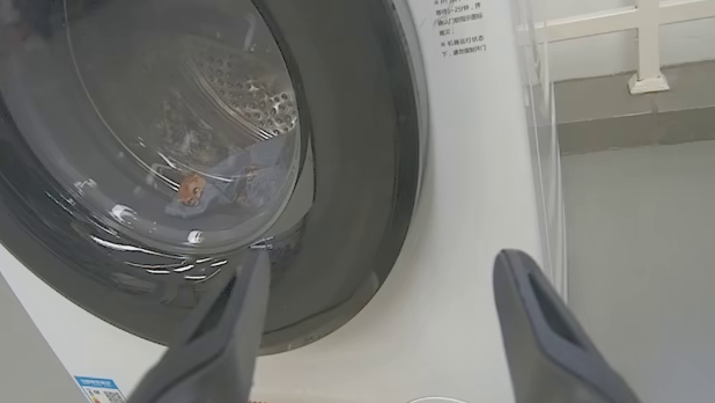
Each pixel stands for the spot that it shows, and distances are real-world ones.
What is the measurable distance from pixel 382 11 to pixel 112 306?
0.38 m

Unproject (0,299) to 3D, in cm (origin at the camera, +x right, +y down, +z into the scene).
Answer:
(-75.0, 20.6, 119.0)

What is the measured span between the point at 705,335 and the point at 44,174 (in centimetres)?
72.1

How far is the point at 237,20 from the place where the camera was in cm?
43.3

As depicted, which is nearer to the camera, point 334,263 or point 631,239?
point 334,263

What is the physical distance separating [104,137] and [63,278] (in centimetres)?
13.6

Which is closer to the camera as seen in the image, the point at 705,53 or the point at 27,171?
the point at 27,171

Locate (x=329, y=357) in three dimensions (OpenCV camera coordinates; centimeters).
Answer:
(-2.6, 14.2, 52.0)

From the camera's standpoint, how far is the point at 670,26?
3.556 feet

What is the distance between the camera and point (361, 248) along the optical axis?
390 millimetres

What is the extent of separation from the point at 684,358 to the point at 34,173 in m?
0.70

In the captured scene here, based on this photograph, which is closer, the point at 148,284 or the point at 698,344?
the point at 148,284

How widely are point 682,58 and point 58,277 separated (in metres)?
1.17

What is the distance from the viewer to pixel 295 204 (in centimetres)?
43.6

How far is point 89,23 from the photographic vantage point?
1.531 feet

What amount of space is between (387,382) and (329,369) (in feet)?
0.18

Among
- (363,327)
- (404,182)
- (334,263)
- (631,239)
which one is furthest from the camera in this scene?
(631,239)

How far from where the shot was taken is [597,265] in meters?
0.81

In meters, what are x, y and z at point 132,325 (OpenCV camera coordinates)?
(-0.206, 0.114, 0.524)

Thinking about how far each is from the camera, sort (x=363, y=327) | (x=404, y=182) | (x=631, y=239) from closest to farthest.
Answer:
(x=404, y=182)
(x=363, y=327)
(x=631, y=239)

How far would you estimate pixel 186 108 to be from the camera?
0.50 m

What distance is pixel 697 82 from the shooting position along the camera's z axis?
1.06 m

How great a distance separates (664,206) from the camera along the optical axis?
0.89 metres
